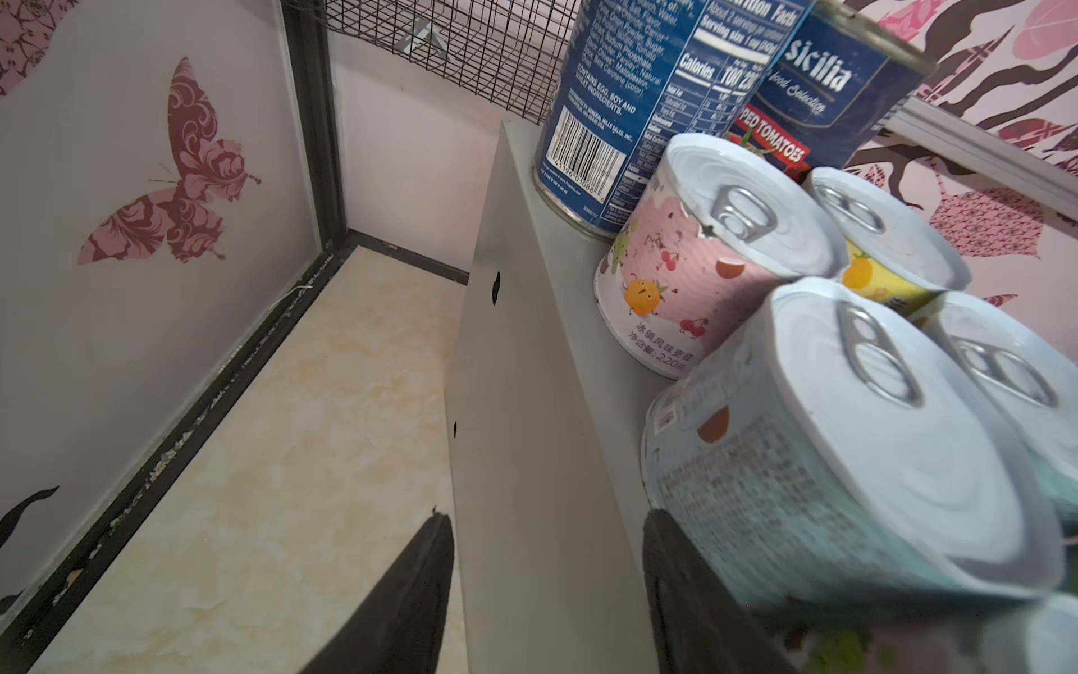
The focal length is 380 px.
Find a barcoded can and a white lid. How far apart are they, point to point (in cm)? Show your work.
Barcoded can: at (664, 66), depth ≈ 13.9 cm
White lid: at (750, 206), depth ≈ 13.4 cm
Difference in the image plane ≈ 5.8 cm
Depth difference = 13.9 − 13.4 = 0.5 cm
Straight-line distance = √(difference in the image plane² + depth difference²) = √(5.8² + 0.5²) = 5.8 cm
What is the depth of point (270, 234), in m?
0.492
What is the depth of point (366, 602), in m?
0.065
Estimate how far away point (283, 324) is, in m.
0.501
